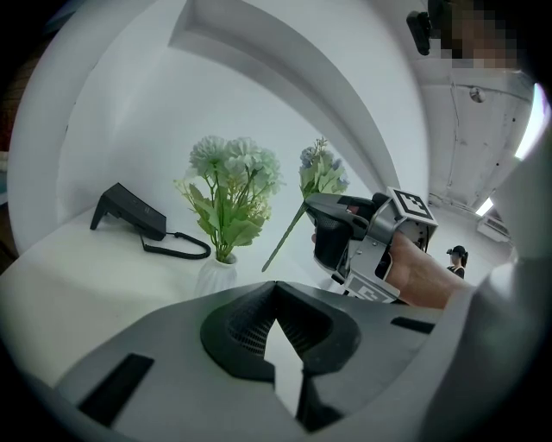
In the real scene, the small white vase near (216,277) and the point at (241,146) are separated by 16 cm, point to point.
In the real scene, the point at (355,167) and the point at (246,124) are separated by 65 cm, point to point.
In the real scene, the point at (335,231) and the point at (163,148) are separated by 49 cm, point to point.
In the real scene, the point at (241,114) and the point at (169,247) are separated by 46 cm, point to point.
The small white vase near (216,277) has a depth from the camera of 16 cm.
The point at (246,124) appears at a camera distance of 37 cm.
